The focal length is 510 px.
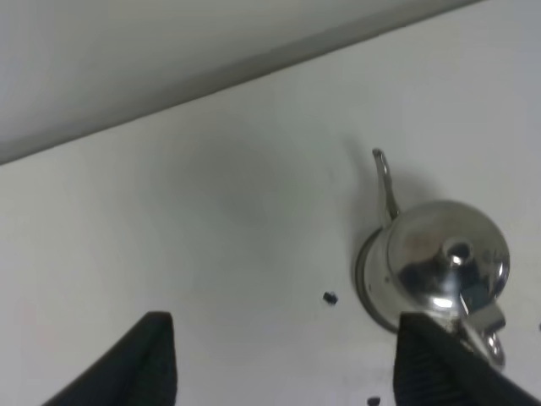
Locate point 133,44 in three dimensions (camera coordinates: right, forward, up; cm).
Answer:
(-12.3, 44.8, 14.0)

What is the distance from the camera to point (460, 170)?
438 millimetres

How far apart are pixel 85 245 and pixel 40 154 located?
10.5 centimetres

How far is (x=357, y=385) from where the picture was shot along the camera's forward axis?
394mm

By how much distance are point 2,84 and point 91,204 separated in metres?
0.125

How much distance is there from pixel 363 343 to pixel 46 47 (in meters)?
0.347

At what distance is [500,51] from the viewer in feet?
1.534

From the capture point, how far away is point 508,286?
0.407 metres

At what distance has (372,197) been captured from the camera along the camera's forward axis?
0.438 m

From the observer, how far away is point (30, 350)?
42.1 cm

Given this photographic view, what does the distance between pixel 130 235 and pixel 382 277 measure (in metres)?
0.220

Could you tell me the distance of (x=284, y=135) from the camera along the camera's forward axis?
465mm

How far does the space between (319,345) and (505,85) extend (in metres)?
0.279

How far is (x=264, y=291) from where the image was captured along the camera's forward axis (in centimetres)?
42.3

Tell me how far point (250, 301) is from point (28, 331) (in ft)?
0.607

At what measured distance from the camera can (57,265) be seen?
0.445m

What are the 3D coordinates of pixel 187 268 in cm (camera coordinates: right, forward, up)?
(-7.5, 43.5, -5.3)

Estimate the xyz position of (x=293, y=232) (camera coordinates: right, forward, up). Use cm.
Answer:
(1.5, 43.6, -2.3)
